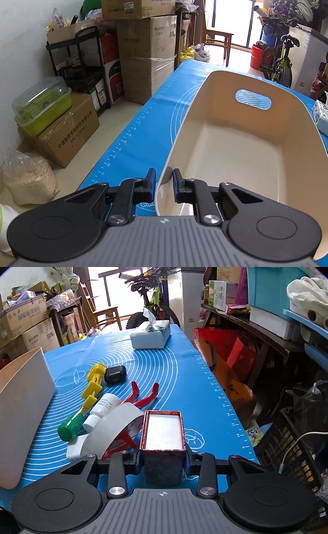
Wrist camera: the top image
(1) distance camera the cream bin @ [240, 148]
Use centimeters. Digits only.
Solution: 29.0
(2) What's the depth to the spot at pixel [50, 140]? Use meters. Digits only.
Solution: 0.620
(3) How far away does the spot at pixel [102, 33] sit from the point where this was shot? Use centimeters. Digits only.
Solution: 81.6
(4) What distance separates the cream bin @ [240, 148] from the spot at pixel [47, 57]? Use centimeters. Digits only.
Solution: 115.3
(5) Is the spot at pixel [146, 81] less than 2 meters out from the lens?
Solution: Yes
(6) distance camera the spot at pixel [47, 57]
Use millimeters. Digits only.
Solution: 765
